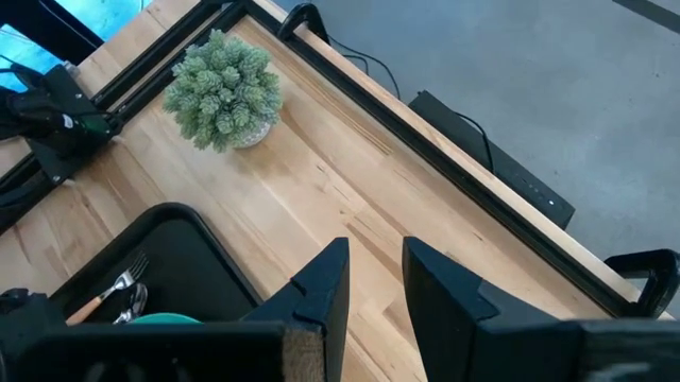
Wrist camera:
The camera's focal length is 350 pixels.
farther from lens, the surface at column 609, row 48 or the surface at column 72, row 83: The surface at column 609, row 48.
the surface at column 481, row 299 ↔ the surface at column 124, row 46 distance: 77.6 centimeters.
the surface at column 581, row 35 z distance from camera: 139.0 centimeters.
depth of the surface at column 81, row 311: 48.5 centimeters.
